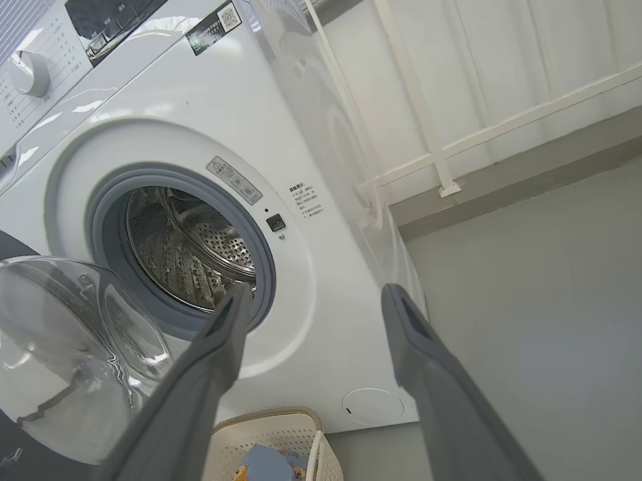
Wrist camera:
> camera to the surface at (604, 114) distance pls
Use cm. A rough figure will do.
114 cm
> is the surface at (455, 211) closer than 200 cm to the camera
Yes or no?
Yes
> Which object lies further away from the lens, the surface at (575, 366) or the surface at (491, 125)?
The surface at (491, 125)
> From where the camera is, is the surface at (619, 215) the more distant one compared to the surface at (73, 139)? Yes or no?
Yes
